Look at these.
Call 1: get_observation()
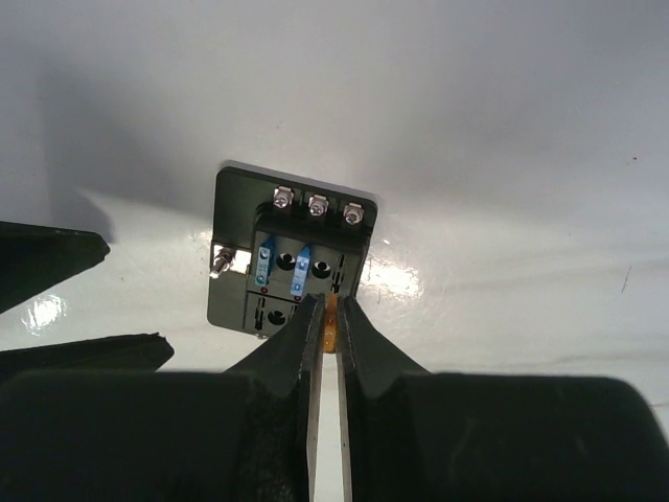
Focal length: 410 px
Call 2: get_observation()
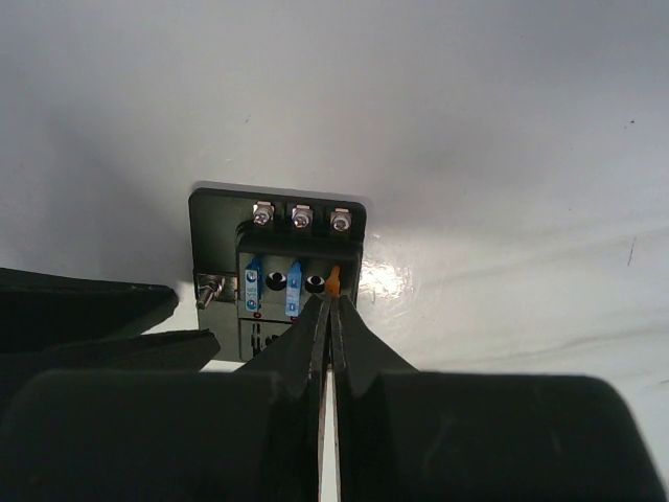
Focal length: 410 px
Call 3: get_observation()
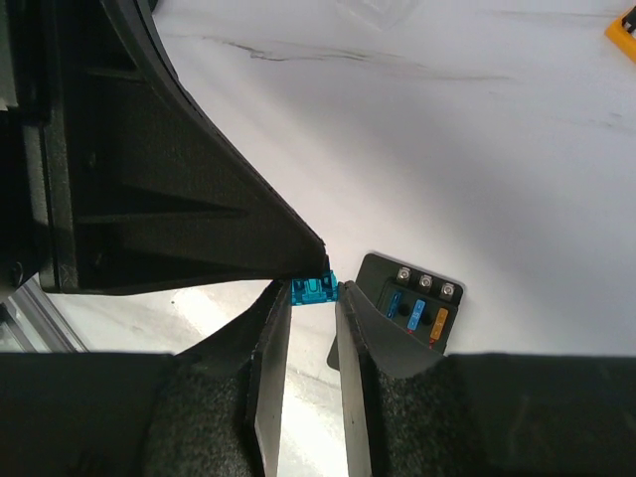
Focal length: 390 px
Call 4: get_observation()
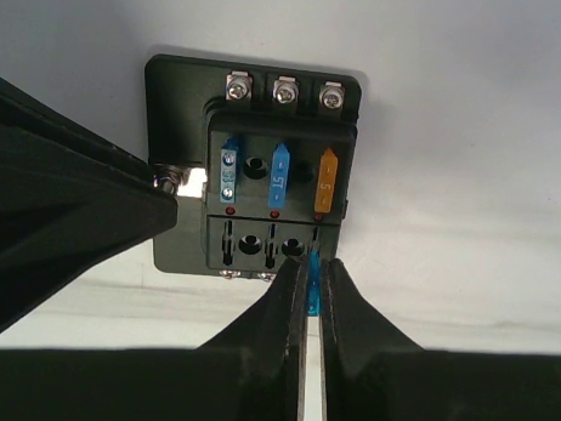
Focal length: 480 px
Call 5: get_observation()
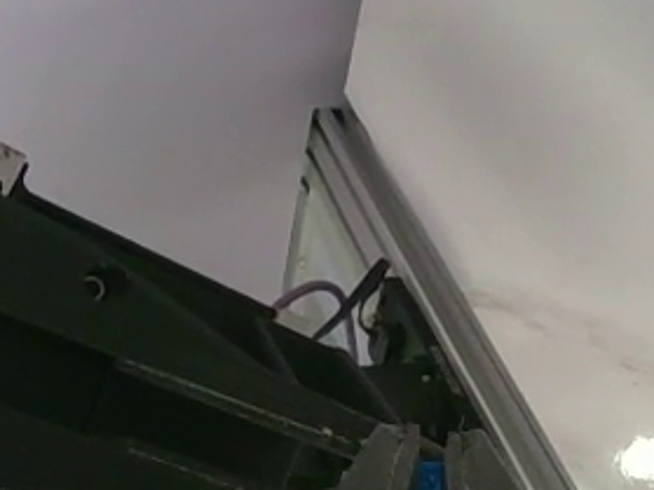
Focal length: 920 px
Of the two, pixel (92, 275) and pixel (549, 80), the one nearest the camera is pixel (92, 275).
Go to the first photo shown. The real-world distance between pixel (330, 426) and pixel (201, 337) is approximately 13 cm.
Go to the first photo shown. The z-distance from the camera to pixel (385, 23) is 15 cm.
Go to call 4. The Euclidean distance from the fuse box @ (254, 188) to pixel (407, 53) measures 7 cm.
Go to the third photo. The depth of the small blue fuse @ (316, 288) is 14 cm.
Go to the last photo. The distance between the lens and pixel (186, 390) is 18 cm.
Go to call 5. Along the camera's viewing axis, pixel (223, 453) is 19 cm out.
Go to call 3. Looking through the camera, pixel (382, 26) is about 29 cm away.
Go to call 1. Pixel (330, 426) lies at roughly 12 cm from the camera.
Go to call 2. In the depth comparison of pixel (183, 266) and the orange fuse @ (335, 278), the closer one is the orange fuse @ (335, 278).
